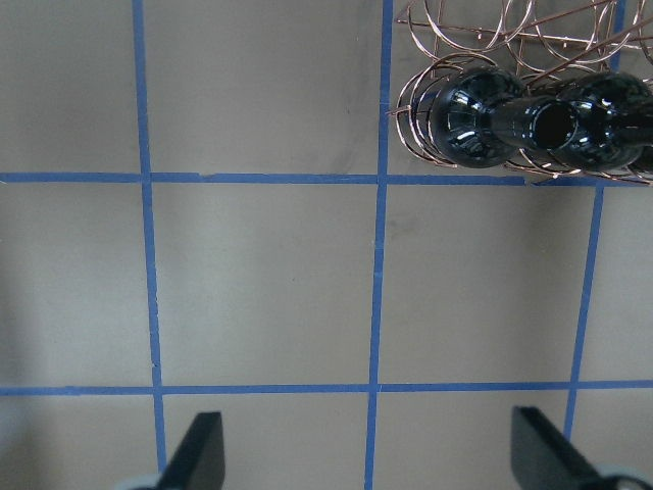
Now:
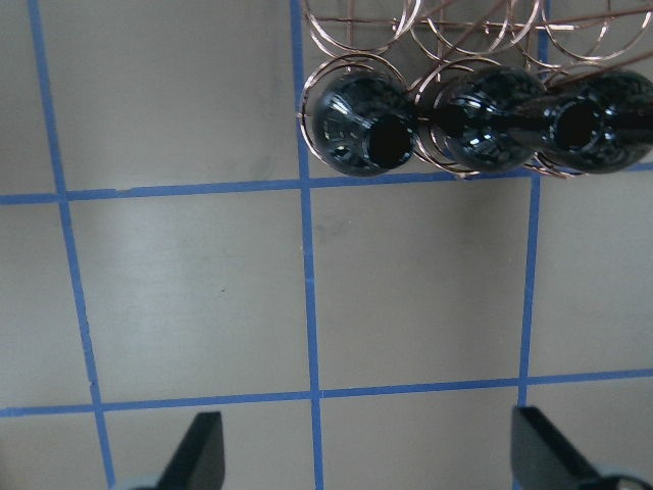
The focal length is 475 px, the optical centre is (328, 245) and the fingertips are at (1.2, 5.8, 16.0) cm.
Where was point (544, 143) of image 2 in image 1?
out of view
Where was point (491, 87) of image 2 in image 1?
[602, 90]
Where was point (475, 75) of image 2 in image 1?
[581, 80]
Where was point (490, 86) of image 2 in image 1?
[600, 89]
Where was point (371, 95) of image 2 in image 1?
[496, 89]
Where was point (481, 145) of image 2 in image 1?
[588, 143]
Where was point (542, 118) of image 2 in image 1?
out of view
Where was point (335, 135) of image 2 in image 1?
[456, 126]
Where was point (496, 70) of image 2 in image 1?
[600, 76]
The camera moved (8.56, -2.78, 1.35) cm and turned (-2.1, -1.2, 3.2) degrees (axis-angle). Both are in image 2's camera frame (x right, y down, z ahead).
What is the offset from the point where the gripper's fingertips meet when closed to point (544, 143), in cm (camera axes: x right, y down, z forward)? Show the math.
Match in image 1: out of view, so can't triangulate
Depth by eye ≈ 27.0 cm
Right of the camera = (x − centre x) × depth ÷ focal length = (544 − 328) × 27.0 ÷ 475 = 12.3 cm
Down from the camera = (y − centre y) × depth ÷ focal length = (143 − 245) × 27.0 ÷ 475 = -5.8 cm
From the fingertips = (right, down, depth) − fingertips = (12.3, -5.8, 27.0) − (1.2, 5.8, 16.0) = (11.1, -11.6, 11.0) cm
Between the fingers? no
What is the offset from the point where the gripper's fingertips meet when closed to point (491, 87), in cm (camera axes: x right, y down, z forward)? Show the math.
Match in image 1: (602, 90)
Lens distortion: small
Corrected for the turn = (602, 90) rotated by (2.1, 1.2, -3.2) degrees = (609, 53)
Shift in x = 609 − 491 = 118 px
Pixels from centre = 609 − 328 = 281 px
Depth = (focal length × move right − pixels from centre × move ahead) ÷ shift = (475 × 8.56 − 281 × 1.35) ÷ 118 = (4066 − 379.35) ÷ 118 = 3686.65 ÷ 118 = 31.2 cm
Right of the camera = (x − centre x) × depth ÷ focal length = (491 − 328) × 31.2 ÷ 475 = 10.7 cm
Down from the camera = (y − centre y) × depth ÷ focal length = (87 − 245) × 31.2 ÷ 475 = -10.4 cm
From the fingertips = (right, down, depth) − fingertips = (10.7, -10.4, 31.2) − (1.2, 5.8, 16.0) = (9.5, -16.2, 15.2) cm
Between the fingers? no
